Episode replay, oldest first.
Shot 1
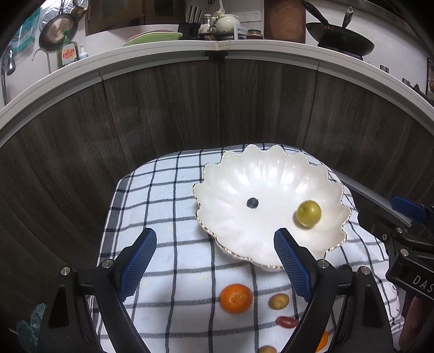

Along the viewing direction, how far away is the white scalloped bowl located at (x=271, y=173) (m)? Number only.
0.365
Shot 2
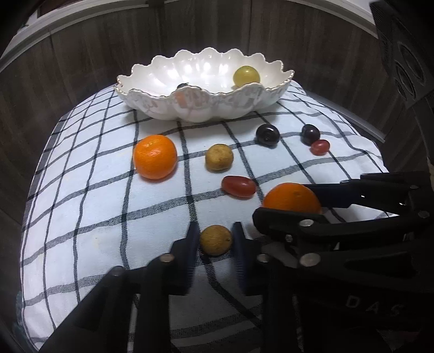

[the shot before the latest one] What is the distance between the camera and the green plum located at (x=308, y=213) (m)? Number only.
0.250
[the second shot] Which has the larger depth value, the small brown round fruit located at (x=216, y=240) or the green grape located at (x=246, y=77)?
green grape
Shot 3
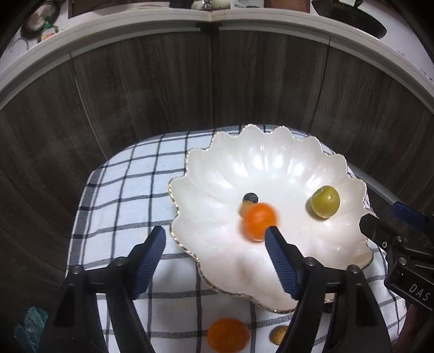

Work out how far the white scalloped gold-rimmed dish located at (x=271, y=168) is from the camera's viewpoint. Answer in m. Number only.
0.283
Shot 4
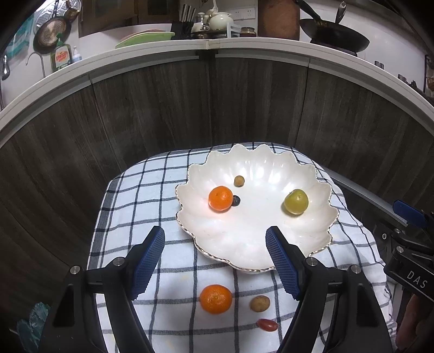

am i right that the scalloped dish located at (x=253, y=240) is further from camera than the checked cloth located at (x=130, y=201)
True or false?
false
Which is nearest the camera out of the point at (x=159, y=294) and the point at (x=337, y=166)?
point at (x=159, y=294)
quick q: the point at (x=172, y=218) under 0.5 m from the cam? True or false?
true
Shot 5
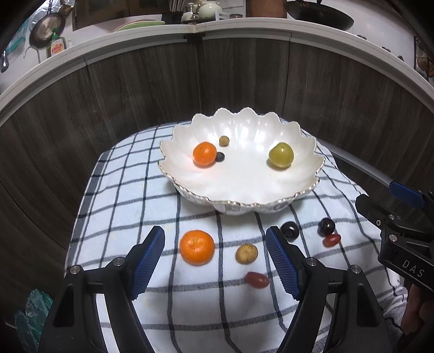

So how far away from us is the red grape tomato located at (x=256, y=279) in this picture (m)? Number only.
0.166
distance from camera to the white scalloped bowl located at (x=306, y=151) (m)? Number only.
0.276
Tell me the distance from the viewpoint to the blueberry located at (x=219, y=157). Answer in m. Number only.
0.319
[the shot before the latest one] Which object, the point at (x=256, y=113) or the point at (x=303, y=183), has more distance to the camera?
point at (x=256, y=113)
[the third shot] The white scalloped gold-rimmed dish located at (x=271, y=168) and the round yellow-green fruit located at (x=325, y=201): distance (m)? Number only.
0.115
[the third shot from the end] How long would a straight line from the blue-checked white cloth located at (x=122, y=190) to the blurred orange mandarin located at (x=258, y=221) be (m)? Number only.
0.235
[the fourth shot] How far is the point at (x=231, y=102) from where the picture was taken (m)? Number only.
0.585
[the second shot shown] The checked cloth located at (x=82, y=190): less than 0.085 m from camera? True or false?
false
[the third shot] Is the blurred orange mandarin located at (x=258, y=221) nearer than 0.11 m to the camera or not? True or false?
false
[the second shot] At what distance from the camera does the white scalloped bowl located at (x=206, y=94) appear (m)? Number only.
0.139
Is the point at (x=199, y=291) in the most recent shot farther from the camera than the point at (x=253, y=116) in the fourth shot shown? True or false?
false
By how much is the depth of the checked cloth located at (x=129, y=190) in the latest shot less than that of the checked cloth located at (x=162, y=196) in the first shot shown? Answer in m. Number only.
0.063
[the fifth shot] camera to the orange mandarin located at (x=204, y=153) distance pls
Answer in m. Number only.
0.299
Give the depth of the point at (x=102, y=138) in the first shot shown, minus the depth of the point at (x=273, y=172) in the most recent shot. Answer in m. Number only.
0.061
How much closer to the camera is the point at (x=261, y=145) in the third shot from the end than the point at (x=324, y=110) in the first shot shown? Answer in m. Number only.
0.114
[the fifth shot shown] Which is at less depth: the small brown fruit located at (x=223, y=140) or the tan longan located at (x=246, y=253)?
tan longan
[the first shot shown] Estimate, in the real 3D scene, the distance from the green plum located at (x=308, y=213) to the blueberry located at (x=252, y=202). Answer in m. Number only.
0.108
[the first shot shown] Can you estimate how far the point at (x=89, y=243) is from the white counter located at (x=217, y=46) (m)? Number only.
0.842
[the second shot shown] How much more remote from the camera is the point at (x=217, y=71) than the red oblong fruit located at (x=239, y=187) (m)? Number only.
0.166
